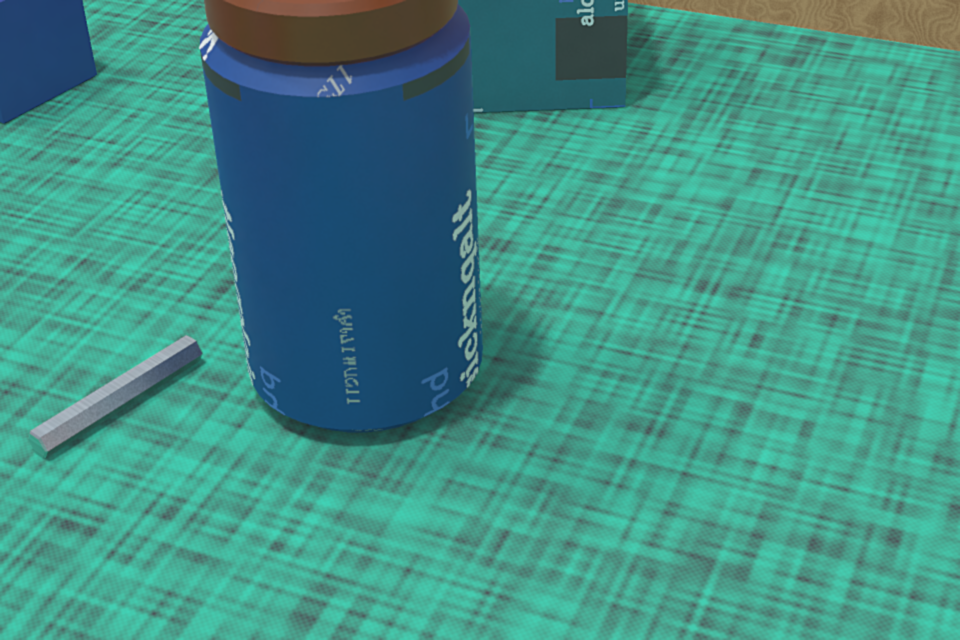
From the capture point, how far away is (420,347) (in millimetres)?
397

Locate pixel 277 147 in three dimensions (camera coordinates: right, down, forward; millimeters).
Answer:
(-46, -39, 360)

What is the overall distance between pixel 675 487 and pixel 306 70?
0.137 meters

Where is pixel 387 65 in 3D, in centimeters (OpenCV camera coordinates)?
(-2.1, -5.7, 35.3)

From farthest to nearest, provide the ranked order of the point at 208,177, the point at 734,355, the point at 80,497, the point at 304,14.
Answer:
1. the point at 208,177
2. the point at 734,355
3. the point at 80,497
4. the point at 304,14

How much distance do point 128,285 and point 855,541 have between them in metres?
0.226

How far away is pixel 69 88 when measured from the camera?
1.883 feet

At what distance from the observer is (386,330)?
0.389 meters

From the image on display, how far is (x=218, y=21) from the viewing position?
35.5 cm

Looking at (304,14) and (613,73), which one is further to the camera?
(613,73)

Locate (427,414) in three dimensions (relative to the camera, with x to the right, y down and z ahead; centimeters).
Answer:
(-1.4, 2.4, 41.0)

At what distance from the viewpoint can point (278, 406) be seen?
0.412 meters

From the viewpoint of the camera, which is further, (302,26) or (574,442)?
(574,442)

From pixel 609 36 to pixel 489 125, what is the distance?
51 mm

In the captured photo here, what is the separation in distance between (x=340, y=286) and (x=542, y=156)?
0.163 metres

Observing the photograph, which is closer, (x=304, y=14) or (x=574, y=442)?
(x=304, y=14)

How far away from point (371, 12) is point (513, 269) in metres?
0.144

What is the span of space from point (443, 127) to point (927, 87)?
0.253 m

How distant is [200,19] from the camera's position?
0.620 metres

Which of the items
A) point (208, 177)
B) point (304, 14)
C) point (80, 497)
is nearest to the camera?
point (304, 14)

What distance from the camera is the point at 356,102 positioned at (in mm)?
351

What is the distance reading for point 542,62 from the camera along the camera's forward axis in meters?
0.540

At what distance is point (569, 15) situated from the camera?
53.0cm
